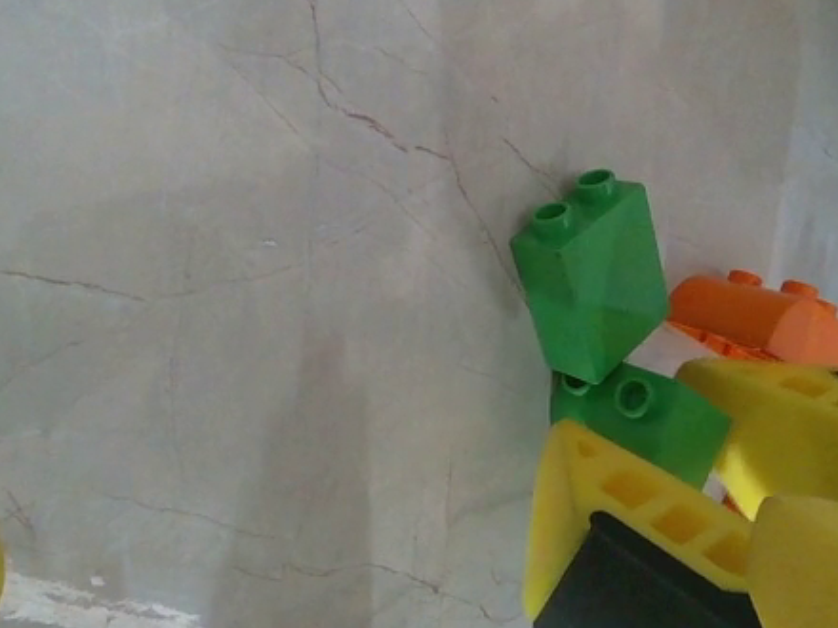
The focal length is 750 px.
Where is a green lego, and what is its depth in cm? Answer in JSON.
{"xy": [587, 257], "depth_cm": 16.7}
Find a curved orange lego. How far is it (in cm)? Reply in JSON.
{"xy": [747, 320], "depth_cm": 19.7}
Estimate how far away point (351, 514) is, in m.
0.160
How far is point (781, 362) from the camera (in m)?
0.194
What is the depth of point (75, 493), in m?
0.124
